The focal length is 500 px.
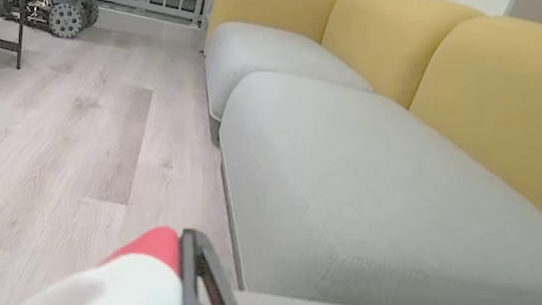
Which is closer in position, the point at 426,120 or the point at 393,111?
the point at 393,111

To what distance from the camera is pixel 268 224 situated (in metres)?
0.939

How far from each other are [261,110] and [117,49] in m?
2.084

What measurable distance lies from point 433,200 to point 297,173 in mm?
243

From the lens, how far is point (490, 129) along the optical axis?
4.813 feet

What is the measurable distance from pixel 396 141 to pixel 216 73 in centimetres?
109.6

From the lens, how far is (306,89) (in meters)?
1.549

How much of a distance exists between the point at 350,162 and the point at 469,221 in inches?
9.36

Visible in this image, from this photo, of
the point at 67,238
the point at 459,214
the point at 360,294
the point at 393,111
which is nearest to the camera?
the point at 360,294

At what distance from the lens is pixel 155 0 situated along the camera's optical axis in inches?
158.01

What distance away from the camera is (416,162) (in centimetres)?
116.5

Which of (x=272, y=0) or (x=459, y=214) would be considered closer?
(x=459, y=214)

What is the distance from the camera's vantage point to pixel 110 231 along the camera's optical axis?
4.043ft

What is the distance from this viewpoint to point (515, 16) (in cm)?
202.0

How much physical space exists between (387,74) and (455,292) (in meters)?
1.428

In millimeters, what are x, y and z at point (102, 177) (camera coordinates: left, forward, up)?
(516, 1488, -77)

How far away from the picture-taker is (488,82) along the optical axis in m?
1.532

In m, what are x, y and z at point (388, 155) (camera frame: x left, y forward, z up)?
(-0.249, 1.160, -0.007)

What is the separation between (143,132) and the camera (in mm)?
1926

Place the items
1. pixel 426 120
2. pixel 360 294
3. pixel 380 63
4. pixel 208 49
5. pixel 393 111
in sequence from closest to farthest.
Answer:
pixel 360 294 → pixel 393 111 → pixel 426 120 → pixel 380 63 → pixel 208 49

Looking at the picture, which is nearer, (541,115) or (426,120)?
(541,115)

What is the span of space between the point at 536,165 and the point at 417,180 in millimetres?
383

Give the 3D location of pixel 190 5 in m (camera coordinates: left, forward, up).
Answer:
(0.655, 4.057, 1.192)
